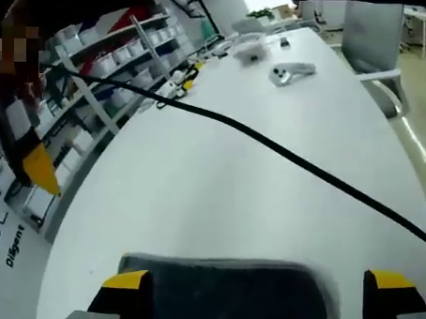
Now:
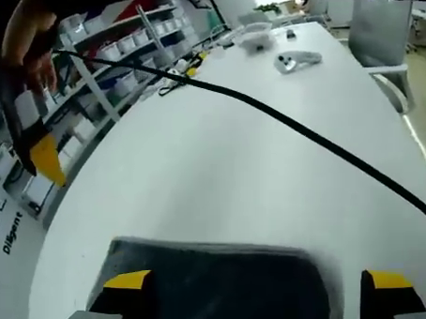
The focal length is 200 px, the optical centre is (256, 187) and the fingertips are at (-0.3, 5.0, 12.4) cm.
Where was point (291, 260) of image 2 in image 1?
[290, 273]
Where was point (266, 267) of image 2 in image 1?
[268, 280]
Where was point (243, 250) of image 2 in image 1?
[247, 266]
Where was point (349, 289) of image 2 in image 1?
[344, 297]
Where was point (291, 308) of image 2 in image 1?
[292, 316]
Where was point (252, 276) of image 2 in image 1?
[256, 288]
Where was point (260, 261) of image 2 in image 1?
[261, 275]
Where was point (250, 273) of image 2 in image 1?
[253, 286]
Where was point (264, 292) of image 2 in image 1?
[267, 302]
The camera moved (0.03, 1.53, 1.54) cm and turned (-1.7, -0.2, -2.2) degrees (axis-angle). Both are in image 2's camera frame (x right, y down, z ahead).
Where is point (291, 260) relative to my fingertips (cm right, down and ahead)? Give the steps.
In image 1: (290, 273)
Lens distortion: small
With the camera's turn undone = (290, 273) rotated by (1.7, 0.2, 2.2) degrees = (287, 267)
Disparity in y = 267 - 260 = 7 px, too small to triangulate
Estimated depth ≈ 16.5 cm
Right of the camera ≈ 3.0 cm
Down from the camera ≈ 6.4 cm
Offset = (right, down, depth) - fingertips = (3.0, 6.4, 16.5) - (-0.3, 5.0, 12.4) = (3.3, 1.4, 4.1) cm
Between the fingers? no
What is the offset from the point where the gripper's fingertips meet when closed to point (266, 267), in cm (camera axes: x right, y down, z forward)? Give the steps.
In image 1: (268, 280)
Lens distortion: small
With the camera's turn undone = (268, 280) rotated by (1.7, 0.2, 2.2) degrees = (265, 273)
Disparity in y = 273 - 267 = 6 px, too small to triangulate
Estimated depth ≈ 17.0 cm
Right of the camera ≈ 0.8 cm
Down from the camera ≈ 7.3 cm
Offset = (right, down, depth) - fingertips = (0.8, 7.3, 17.0) - (-0.3, 5.0, 12.4) = (1.1, 2.3, 4.6) cm
Between the fingers? no
